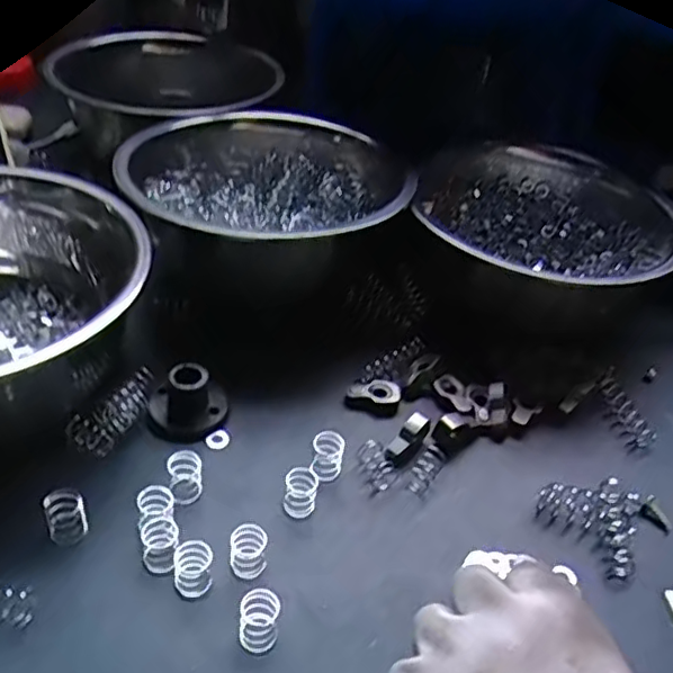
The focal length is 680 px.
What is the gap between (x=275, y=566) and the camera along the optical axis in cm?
30.5

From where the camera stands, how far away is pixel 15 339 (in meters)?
0.382

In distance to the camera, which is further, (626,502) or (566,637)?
(626,502)

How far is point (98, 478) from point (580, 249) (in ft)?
1.189

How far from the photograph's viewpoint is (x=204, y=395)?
0.368m

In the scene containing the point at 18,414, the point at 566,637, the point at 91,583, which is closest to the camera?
the point at 566,637

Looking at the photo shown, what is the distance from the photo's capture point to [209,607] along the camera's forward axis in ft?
0.945

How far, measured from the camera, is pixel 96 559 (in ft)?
0.986

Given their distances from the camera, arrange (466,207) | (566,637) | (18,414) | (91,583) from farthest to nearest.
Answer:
(466,207)
(18,414)
(91,583)
(566,637)

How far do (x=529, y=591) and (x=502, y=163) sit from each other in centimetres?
35.4

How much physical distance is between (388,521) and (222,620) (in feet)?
0.304

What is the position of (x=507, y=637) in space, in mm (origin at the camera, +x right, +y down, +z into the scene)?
(56, 99, 224)

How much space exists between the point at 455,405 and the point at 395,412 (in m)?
0.035

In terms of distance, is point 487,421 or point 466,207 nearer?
point 487,421

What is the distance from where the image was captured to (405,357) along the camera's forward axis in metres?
0.416

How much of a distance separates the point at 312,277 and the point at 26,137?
0.315 m

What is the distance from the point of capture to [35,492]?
0.330 m

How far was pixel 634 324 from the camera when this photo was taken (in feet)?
1.525

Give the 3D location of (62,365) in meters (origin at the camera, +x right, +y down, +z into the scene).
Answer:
(-0.134, 0.014, 0.335)

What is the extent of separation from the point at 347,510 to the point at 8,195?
0.238 m

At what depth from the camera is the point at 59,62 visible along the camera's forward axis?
530 mm

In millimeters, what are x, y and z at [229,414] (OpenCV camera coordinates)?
(-59, 43, 374)

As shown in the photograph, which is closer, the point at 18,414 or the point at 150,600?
the point at 150,600
